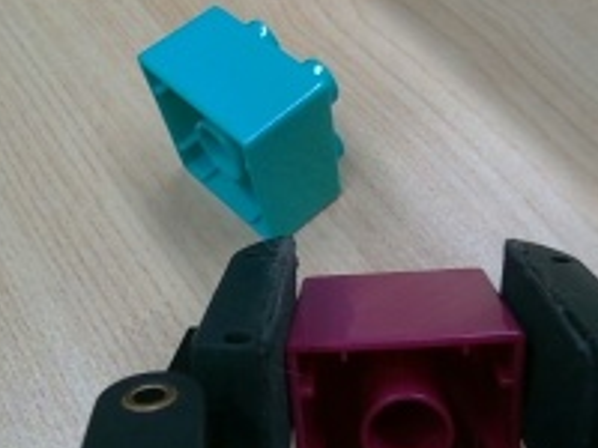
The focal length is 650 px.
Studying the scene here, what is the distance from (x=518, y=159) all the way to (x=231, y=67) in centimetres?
6.3

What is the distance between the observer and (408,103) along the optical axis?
0.150 meters

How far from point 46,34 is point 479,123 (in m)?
0.115

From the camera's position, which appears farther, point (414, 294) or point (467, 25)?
point (467, 25)

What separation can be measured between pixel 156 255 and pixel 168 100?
32 millimetres

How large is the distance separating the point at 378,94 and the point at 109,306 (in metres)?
0.076

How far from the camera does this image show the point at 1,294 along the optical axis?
0.135 meters

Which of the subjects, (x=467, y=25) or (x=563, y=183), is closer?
(x=563, y=183)

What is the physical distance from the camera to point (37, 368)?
0.409 ft

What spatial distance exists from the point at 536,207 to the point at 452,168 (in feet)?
0.064

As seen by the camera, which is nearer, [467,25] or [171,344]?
[171,344]

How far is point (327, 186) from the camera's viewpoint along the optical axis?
13.2cm

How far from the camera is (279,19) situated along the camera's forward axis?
17.1 centimetres

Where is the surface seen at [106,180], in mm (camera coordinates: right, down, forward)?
(-42, -9, 148)

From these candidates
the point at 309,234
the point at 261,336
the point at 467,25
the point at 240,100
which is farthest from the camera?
the point at 467,25

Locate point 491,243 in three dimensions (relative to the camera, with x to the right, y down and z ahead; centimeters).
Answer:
(3.9, 0.4, 12.7)

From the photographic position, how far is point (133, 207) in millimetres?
143

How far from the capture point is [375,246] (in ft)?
0.426

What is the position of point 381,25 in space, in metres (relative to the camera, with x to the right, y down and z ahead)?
(0.021, -0.050, 0.166)

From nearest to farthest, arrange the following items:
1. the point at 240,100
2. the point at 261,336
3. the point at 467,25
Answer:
the point at 261,336, the point at 240,100, the point at 467,25

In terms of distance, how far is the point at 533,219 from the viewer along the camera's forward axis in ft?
0.423

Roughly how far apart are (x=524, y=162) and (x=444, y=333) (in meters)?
0.072

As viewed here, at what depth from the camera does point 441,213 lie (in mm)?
132
